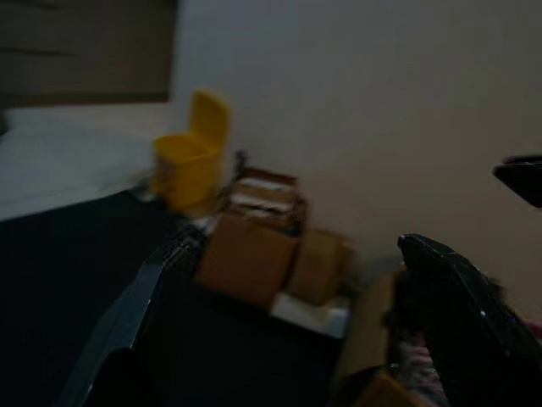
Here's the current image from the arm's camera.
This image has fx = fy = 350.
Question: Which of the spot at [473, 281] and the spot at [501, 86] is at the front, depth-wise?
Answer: spot at [473, 281]

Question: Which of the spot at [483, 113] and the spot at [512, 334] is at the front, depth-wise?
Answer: spot at [512, 334]

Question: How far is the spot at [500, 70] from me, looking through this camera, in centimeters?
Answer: 82.3

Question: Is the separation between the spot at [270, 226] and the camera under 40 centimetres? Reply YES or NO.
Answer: NO

